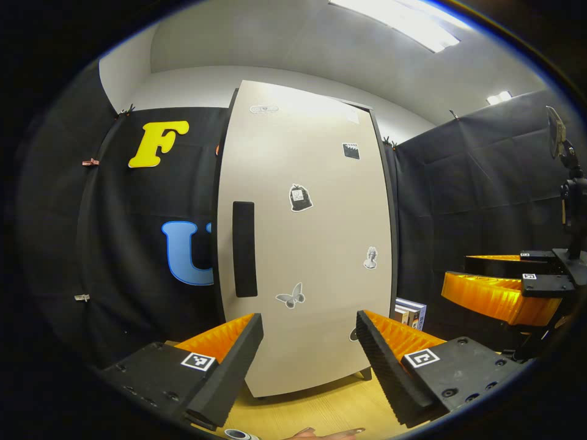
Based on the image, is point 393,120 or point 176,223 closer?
point 176,223

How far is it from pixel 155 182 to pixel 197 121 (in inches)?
15.71

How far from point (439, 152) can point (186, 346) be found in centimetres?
135.4

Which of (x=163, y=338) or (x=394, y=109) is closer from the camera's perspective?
(x=163, y=338)

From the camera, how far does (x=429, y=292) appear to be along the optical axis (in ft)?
2.827

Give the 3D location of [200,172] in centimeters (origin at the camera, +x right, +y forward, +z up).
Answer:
(-40.4, 75.9, 23.5)

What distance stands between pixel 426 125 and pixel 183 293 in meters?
2.943

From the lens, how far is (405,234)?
1.068m

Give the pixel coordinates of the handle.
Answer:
(244, 249)

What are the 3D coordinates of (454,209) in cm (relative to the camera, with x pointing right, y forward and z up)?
(87.1, 80.3, 7.1)

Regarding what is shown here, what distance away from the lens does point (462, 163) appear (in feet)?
2.433

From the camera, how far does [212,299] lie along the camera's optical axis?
0.692 meters

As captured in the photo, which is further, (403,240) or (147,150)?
(403,240)

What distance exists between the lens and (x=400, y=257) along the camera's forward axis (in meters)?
1.075

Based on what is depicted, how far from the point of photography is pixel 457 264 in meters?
0.744

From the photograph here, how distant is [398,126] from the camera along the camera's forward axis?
154.1cm

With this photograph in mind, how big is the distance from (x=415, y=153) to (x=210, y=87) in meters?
1.401

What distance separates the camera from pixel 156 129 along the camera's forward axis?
705 mm
